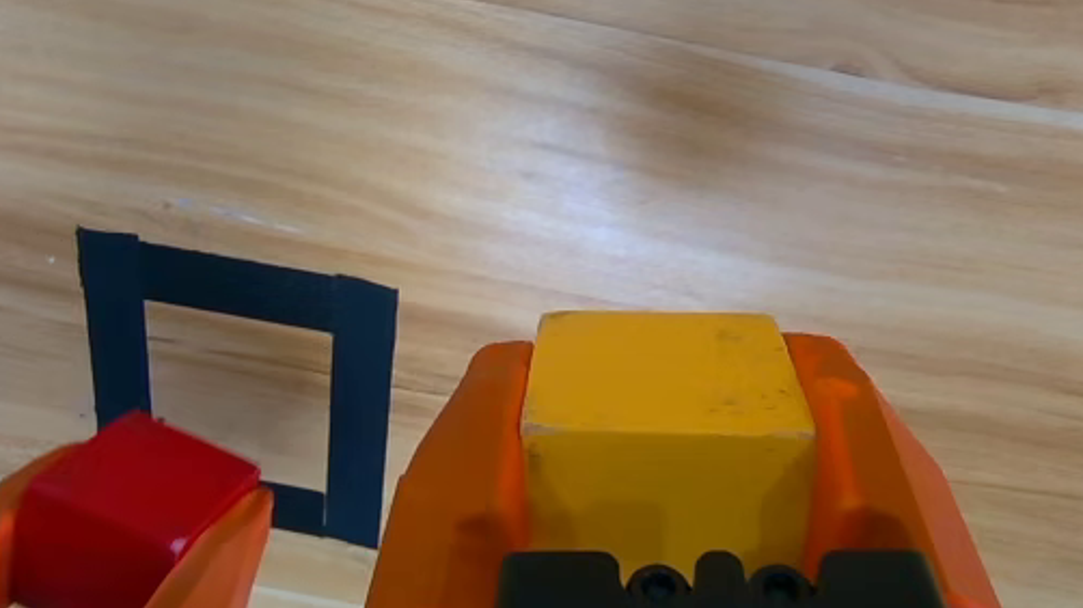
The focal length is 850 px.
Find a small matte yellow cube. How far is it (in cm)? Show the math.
Location: (669, 430)
Endpoints: (525, 445), (812, 445)
Span in pixels = 812 - 525 = 287 px
Physical span ≈ 3.9 cm
Distance from the camera = focal length · physical span / span in pixels = 850 · 3.9 / 287 = 11.6 cm
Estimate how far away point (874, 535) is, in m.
0.100
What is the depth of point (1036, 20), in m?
0.217
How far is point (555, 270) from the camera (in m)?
0.255
